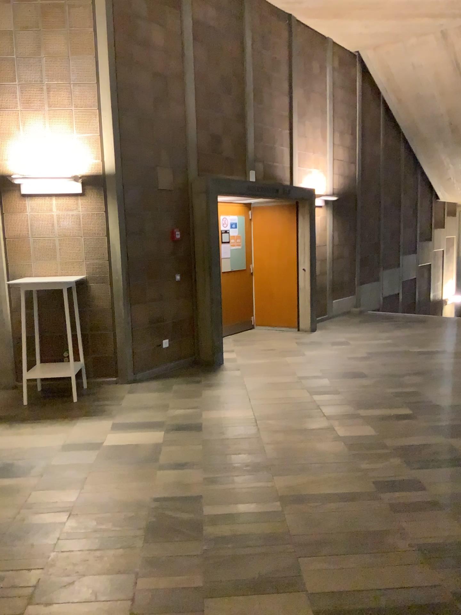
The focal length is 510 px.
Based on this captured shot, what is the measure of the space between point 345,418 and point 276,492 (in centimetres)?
138

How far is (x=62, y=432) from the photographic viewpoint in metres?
4.07

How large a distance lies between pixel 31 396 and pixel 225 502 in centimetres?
266

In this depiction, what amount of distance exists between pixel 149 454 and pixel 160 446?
0.14 meters

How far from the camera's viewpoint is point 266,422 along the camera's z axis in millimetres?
4230

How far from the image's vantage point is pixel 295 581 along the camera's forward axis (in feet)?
7.54

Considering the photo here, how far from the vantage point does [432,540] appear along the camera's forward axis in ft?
8.41

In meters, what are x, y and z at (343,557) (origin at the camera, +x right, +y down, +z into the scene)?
(0.55, 1.23, 2.44)

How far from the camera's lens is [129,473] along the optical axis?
132 inches

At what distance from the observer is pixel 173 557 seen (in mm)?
2486

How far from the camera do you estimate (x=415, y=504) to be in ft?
9.49

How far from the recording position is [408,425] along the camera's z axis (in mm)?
4047

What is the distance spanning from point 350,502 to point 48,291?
11.3 feet

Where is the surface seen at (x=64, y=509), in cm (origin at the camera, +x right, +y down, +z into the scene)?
(-95, 120, 293)

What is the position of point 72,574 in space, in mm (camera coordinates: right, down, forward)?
(-732, 1270, 2373)

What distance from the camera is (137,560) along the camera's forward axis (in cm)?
247
